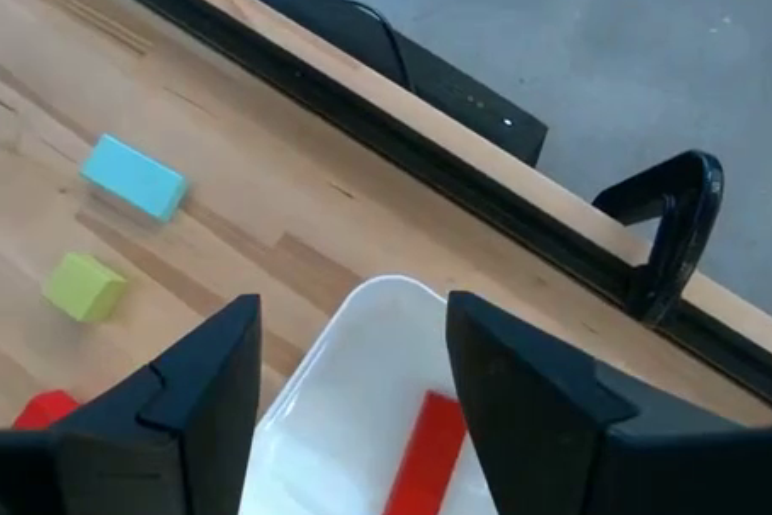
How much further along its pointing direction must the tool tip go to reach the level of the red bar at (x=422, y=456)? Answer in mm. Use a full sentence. The axial distance from the jaws to the red bar at (x=422, y=456) is 143 mm.
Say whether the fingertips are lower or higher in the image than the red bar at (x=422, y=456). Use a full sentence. In the image, the fingertips appear higher than the red bar at (x=422, y=456).
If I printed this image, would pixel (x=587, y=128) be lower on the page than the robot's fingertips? No.
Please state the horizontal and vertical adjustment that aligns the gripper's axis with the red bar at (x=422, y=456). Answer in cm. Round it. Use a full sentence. The in-plane displacement from the gripper axis to the red bar at (x=422, y=456) amounts to 5 cm to the right and 17 cm down.
